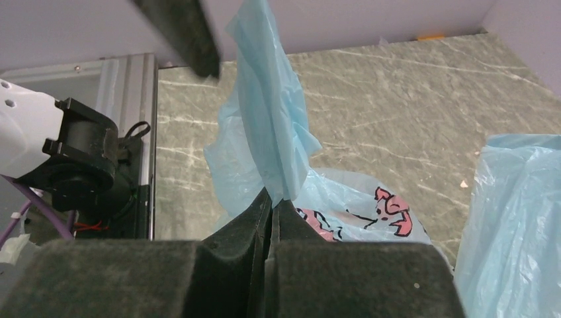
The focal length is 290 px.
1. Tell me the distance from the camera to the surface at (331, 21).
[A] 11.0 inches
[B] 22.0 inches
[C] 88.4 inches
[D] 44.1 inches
B
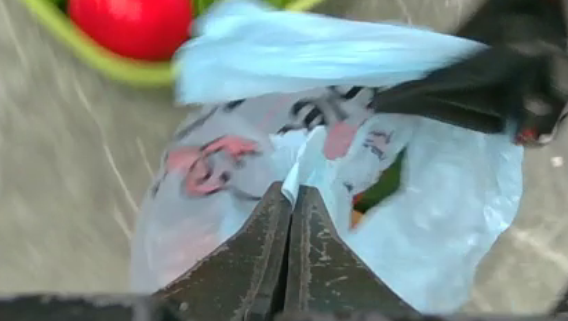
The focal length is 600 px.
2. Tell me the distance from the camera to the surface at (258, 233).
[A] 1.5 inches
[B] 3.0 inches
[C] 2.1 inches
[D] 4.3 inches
D
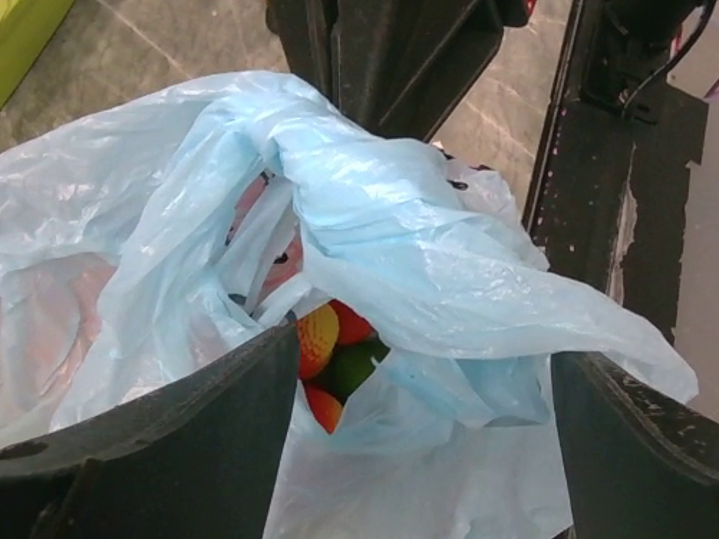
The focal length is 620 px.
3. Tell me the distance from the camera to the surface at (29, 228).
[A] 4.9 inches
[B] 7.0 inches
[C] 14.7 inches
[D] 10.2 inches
B
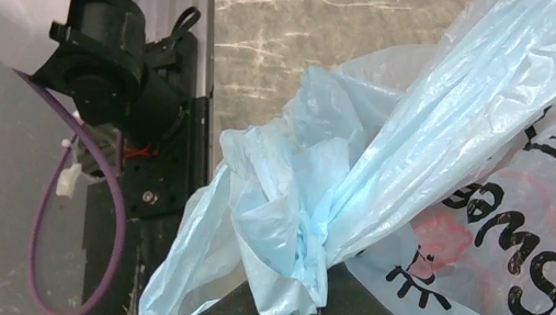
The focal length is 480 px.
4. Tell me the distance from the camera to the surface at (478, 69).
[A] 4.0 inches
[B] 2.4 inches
A
